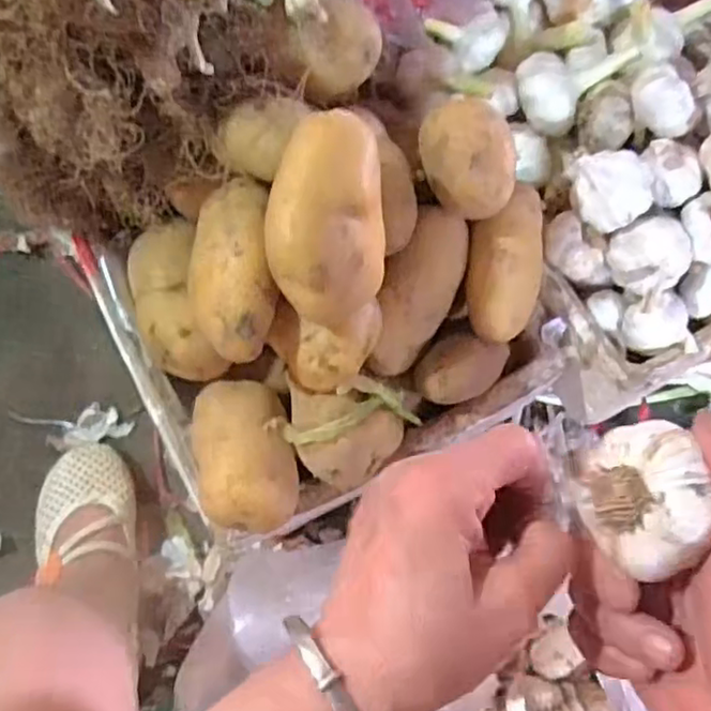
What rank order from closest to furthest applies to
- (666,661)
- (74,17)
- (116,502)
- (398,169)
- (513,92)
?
(666,661) → (74,17) → (398,169) → (513,92) → (116,502)

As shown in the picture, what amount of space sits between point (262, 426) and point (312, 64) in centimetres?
24.7

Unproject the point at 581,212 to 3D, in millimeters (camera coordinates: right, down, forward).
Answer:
(173, -109, 538)

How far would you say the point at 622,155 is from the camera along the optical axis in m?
0.531

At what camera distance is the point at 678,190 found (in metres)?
0.549

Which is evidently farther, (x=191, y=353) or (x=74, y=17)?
(x=191, y=353)

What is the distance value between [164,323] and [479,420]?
9.69 inches

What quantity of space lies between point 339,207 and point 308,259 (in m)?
0.036

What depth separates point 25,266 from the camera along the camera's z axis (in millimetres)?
855

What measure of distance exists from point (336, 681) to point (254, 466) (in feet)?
0.799

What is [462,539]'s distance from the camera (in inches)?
9.84

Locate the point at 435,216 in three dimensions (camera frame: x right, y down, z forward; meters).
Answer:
(0.058, -0.100, 0.507)

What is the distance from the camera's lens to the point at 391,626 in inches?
9.36

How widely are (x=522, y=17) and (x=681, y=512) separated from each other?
1.648 feet

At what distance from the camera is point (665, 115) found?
536 millimetres

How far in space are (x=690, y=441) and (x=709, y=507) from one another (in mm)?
24

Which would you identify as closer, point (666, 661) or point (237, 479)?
point (666, 661)

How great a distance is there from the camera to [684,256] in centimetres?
54.3

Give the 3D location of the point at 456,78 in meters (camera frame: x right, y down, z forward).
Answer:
(0.082, -0.225, 0.571)

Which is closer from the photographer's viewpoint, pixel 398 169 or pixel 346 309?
pixel 346 309

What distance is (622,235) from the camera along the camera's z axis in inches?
21.26

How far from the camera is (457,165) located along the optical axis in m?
0.465

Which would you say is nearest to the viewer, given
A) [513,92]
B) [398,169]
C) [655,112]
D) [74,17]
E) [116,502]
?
[74,17]
